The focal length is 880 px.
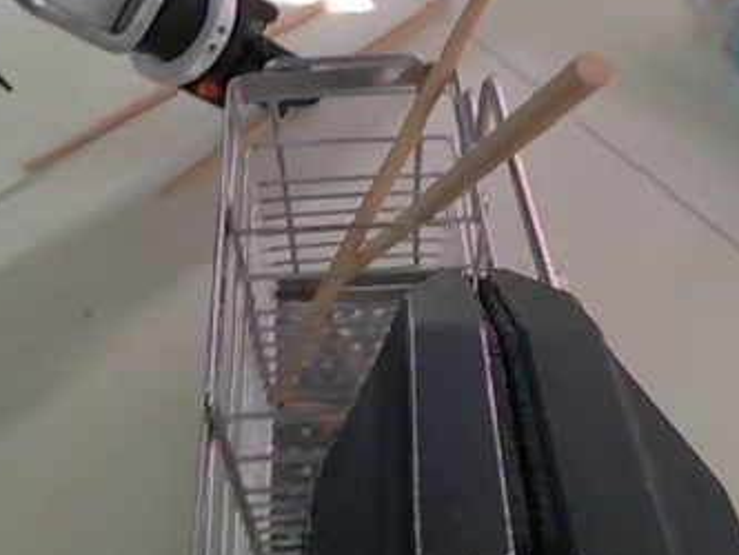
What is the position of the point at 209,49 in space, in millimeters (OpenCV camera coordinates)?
(-72, -103, 390)

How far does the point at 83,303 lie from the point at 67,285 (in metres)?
0.01

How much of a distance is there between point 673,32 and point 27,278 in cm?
41.8

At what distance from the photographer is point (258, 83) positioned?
299 mm

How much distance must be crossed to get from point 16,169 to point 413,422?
18.17 inches

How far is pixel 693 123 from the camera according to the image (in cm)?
50.2

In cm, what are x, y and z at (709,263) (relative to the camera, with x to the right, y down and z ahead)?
(16.8, -0.8, 43.8)

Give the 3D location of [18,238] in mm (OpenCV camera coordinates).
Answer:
(-180, -20, 445)

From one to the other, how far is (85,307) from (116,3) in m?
0.15

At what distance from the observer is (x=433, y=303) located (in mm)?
80

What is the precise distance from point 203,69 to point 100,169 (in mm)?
113

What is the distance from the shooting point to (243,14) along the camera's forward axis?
40.5 cm

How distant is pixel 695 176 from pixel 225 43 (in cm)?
26.1

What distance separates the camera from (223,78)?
416mm

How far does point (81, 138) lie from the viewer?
490 mm

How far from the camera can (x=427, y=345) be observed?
7.4 cm

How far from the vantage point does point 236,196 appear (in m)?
0.28

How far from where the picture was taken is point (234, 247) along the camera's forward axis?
0.27 meters
